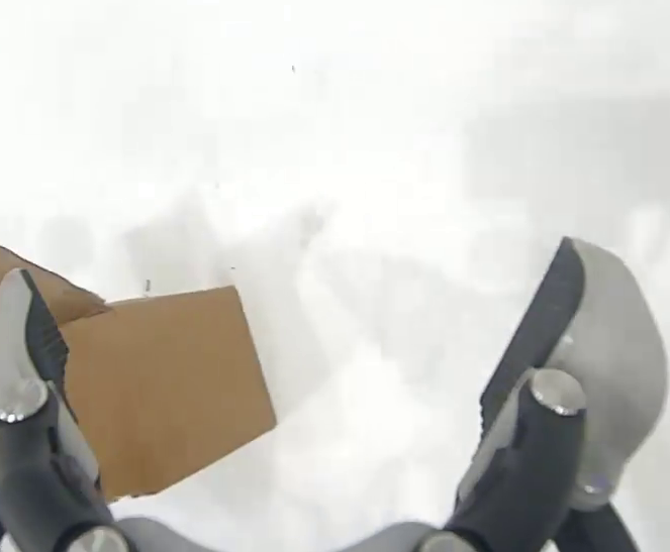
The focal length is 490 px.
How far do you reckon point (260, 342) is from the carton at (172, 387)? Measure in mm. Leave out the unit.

60

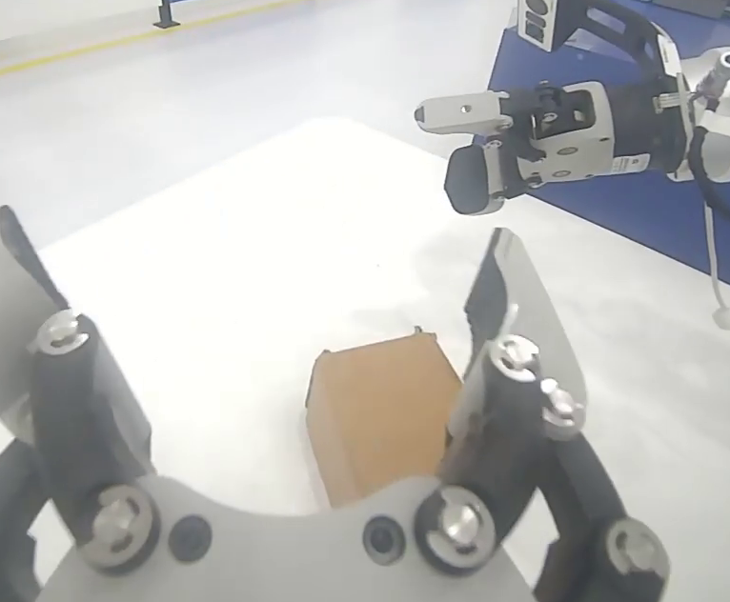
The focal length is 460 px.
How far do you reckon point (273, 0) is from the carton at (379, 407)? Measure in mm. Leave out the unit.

3914

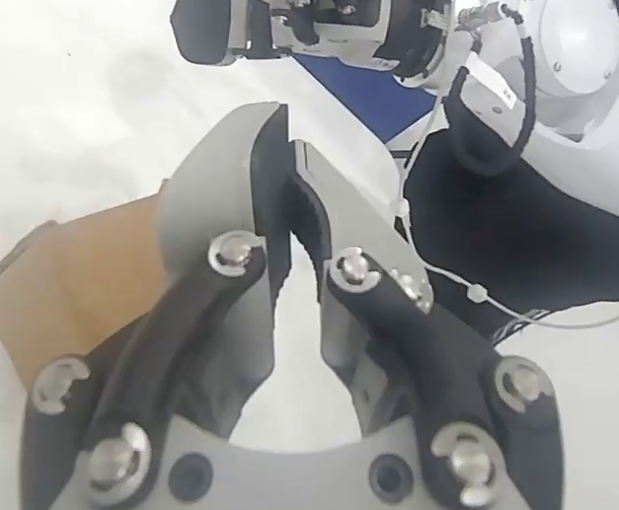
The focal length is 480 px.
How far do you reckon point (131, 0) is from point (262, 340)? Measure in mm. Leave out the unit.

413

